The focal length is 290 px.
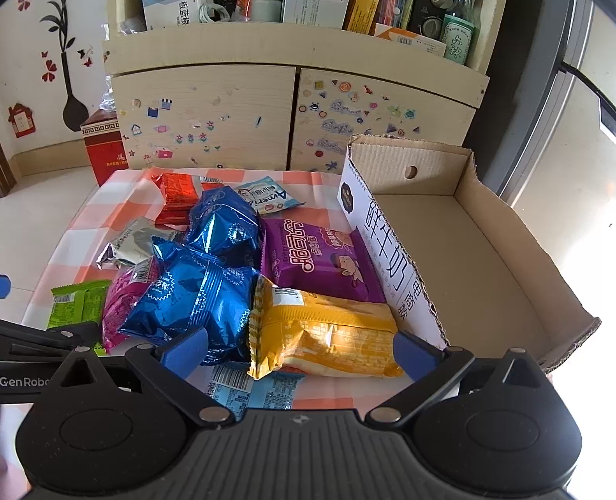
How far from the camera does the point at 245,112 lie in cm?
35.5

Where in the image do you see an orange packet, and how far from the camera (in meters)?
(178, 195), 0.274 meters

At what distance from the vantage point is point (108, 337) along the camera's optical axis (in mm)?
181

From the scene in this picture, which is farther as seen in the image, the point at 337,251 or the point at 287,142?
the point at 287,142

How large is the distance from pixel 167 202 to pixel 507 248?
0.39m

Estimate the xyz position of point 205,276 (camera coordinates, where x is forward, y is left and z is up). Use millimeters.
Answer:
(167, 62, -16)

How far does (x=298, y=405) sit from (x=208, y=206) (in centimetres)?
17.8

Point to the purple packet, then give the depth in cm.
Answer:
(317,258), 24.1 cm

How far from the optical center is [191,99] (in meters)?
0.33

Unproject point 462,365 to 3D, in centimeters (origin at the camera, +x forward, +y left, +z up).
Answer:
(7.4, -4.7, -3.4)

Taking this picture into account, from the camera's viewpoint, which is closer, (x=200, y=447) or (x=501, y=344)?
(x=200, y=447)

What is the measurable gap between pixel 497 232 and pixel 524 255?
0.05m

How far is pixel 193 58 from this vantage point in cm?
29.0

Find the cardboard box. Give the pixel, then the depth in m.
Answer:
[484,269], 0.296 m

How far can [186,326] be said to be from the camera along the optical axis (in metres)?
0.15

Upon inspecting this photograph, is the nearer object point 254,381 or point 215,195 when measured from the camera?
point 254,381

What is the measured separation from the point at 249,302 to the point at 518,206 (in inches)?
16.27

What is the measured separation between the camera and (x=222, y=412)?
0.180 ft

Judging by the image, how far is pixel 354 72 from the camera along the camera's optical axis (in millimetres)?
320

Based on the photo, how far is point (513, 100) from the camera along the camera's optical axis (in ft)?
1.12

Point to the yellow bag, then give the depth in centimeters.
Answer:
(328, 339), 17.2 centimeters
